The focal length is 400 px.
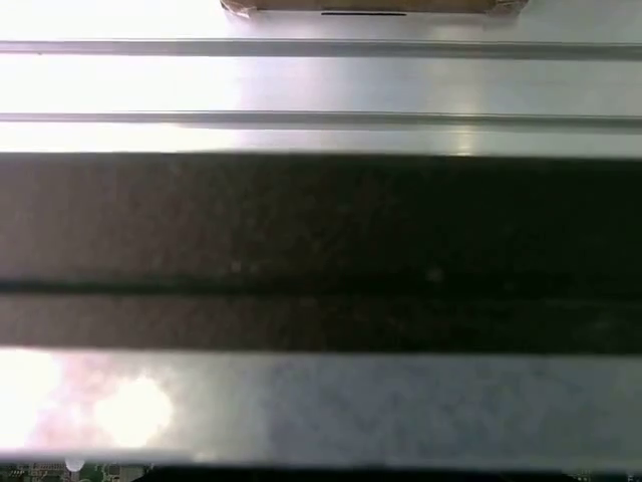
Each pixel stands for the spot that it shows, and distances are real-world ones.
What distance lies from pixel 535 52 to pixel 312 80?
0.12 m

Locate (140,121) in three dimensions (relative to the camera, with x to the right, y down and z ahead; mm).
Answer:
(-93, -65, 207)

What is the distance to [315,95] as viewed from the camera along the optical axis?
207mm

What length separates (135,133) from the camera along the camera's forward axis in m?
0.21

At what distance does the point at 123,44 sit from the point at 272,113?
87mm

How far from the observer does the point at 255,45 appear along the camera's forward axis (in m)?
0.21

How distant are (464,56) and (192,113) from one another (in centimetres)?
14.6

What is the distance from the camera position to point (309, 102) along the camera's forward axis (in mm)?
206

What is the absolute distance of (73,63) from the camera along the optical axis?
8.18 inches

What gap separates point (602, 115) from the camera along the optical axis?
8.11 inches

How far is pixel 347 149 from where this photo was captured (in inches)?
8.17

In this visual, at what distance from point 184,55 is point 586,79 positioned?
212 millimetres

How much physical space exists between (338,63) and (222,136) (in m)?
0.07

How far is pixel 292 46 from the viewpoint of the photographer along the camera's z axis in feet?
0.68

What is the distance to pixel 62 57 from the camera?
208 mm

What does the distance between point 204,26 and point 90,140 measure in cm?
8.4

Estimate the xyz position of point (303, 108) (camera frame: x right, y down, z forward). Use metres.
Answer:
(-0.008, -0.071, 0.206)

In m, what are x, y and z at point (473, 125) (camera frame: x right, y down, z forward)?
(0.081, -0.063, 0.207)
